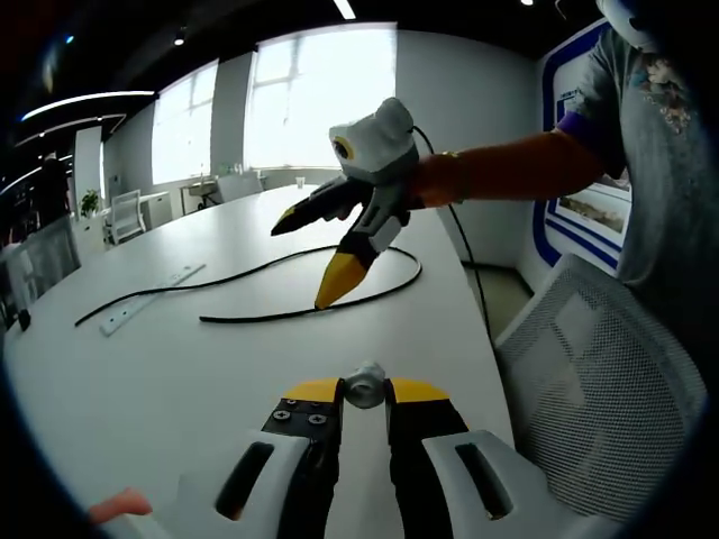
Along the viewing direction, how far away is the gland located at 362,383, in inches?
4.5
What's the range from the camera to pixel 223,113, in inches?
88.7
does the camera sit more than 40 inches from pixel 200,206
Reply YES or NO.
YES
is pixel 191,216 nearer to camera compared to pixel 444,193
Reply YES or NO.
NO
